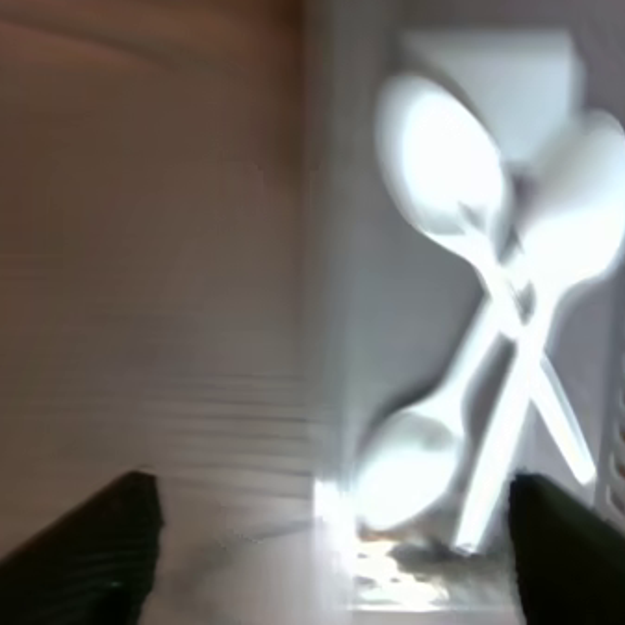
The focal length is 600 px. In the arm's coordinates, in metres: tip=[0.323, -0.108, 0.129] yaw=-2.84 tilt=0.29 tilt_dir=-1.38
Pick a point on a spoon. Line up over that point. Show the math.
Spoon: pixel (447, 182)
Spot straight below the gripper: (314, 317)
Gap right in the picture ~ 0.049 m
Gap up in the picture ~ 0.052 m
Picture right, in the arm's axes = (cos(yaw), sin(yaw)) = (cos(-2.84), sin(-2.84)) = (-0.955, -0.297)
Picture up, in the arm's axes = (-sin(yaw), cos(yaw)) = (0.297, -0.955)
Move = gap right * picture right + gap up * picture up = 0.049 * (-0.955, -0.297) + 0.052 * (0.297, -0.955) = (-0.031, -0.064) m
Target = tip + move = (0.323, -0.108) + (-0.031, -0.064) = (0.292, -0.172) m
Distance to move = sqrt((-0.031)**2 + (-0.064)**2) = 0.071 m
Lined up already (within 0.02 m)? 0.071 >= 0.02, so no
